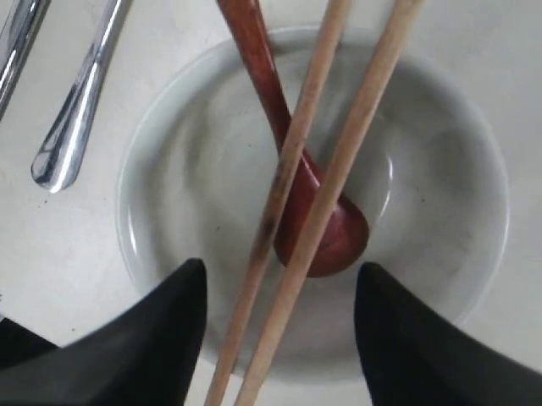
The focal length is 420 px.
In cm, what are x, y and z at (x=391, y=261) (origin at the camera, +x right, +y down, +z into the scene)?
(5.4, 3.3, 18.6)

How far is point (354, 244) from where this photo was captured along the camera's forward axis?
172mm

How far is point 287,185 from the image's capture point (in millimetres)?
140

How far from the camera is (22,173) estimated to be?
198 mm

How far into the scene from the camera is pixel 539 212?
0.191 meters

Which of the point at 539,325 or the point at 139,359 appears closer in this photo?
the point at 139,359

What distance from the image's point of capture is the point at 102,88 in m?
0.187

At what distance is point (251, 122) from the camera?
0.597 ft

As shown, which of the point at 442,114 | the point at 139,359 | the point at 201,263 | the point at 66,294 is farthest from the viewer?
the point at 66,294

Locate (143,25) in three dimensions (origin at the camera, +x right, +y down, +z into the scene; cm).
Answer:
(-5.3, -6.8, 17.6)

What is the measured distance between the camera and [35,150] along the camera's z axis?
195 millimetres

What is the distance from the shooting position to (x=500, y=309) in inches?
8.14

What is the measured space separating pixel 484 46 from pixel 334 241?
0.100 metres

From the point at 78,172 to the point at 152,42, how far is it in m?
0.070

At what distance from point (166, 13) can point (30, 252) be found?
0.442ft

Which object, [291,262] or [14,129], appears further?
[14,129]

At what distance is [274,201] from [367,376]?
0.198ft

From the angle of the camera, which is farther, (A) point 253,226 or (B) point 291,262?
(A) point 253,226

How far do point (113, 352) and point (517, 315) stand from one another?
0.673ft

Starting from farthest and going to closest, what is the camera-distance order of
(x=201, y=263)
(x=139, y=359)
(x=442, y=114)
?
1. (x=442, y=114)
2. (x=201, y=263)
3. (x=139, y=359)

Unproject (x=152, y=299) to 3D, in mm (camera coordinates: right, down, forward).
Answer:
(-25, 24, 90)

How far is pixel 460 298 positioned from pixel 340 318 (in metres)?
0.052

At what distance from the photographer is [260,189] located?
0.627 ft
